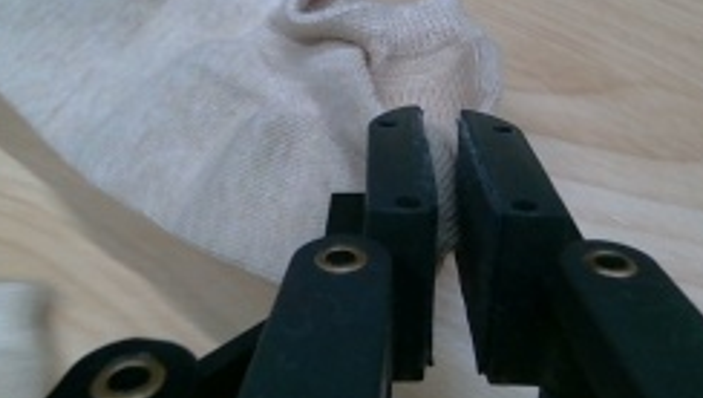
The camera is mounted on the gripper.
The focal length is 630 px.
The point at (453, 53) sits 13.0 cm from the camera.
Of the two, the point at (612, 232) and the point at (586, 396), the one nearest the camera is the point at (586, 396).
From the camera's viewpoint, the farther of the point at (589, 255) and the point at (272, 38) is the point at (272, 38).
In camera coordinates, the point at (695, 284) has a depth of 13.2 cm.
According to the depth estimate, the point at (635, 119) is 15.3 cm from the camera.
